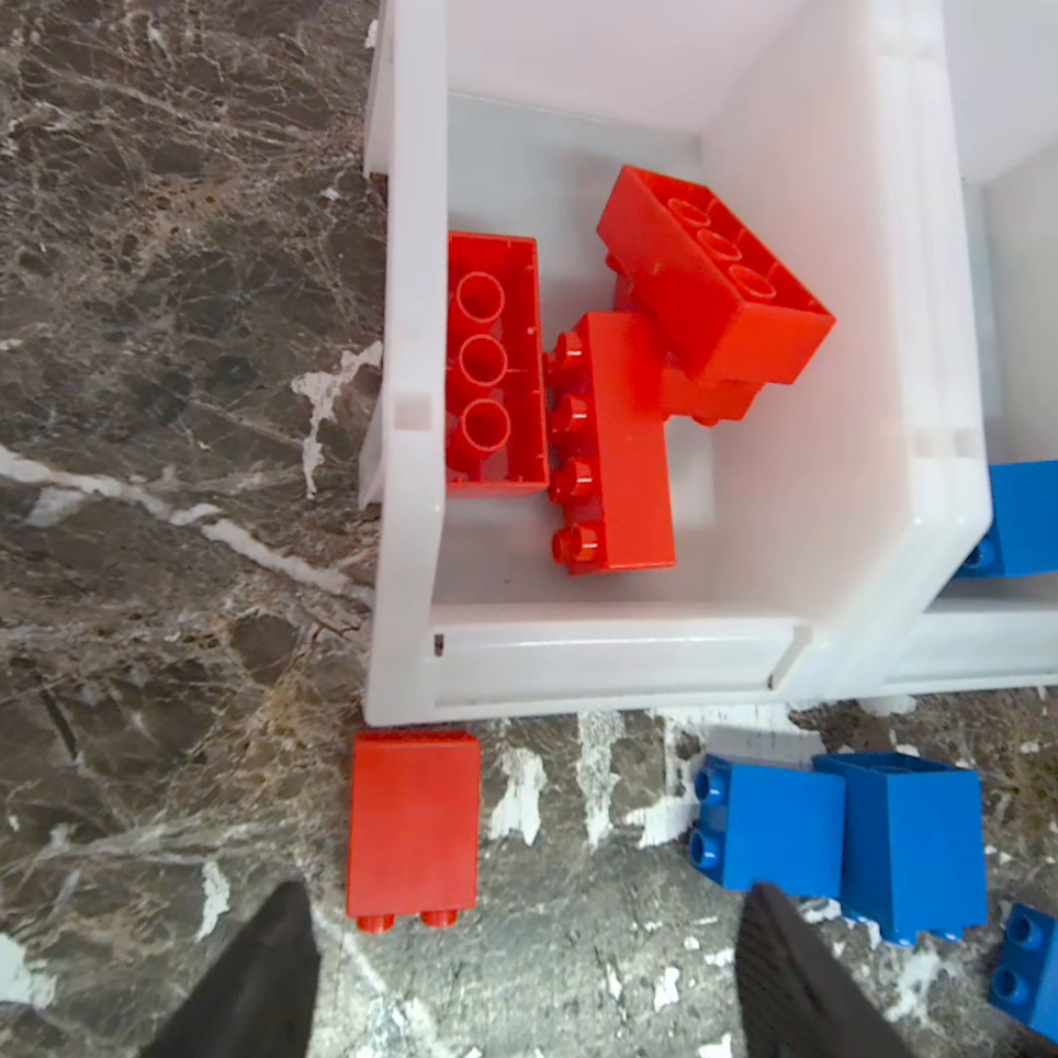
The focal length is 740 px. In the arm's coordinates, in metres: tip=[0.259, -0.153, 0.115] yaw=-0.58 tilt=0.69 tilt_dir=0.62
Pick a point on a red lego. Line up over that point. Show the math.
Red lego: pixel (413, 767)
Spot straight below the gripper: (404, 791)
Gap right in the picture ≈ 0.001 m
Gap up in the picture ≈ 0.006 m
Picture right, in the arm's axes = (cos(yaw), sin(yaw)) = (cos(-0.58), sin(-0.58)) = (0.836, -0.548)
Picture up, in the arm's axes = (-sin(yaw), cos(yaw)) = (0.548, 0.836)
Move = gap right × picture right + gap up × picture up = 0.001 × (0.836, -0.548) + 0.006 × (0.548, 0.836) = (0.004, 0.004) m
New position = tip + move = (0.259, -0.153) + (0.004, 0.004) = (0.263, -0.149) m
Distance to move = √(0.004² + 0.004²) = 0.006 m
Lined up before the move (within 0.02 m)? 0.006 < 0.02, so yes
